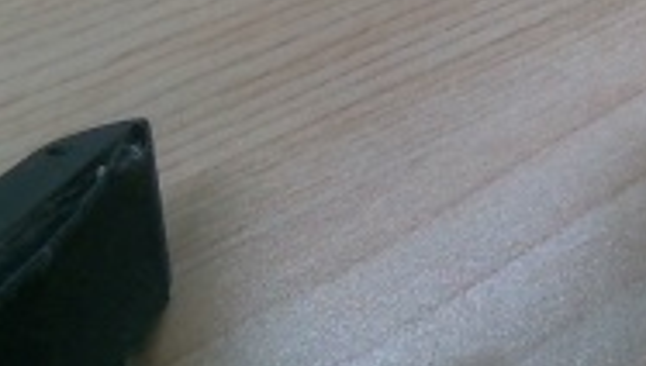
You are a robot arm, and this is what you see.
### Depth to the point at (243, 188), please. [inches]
It's 4.1 inches away.

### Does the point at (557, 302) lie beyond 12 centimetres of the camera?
no

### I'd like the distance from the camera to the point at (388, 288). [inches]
The camera is 3.8 inches from the point at (388, 288).

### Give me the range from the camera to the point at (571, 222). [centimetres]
9.6 centimetres from the camera.

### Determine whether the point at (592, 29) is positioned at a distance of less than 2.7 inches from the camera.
no

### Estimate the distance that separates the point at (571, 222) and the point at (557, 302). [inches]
Somewhere around 0.4 inches.

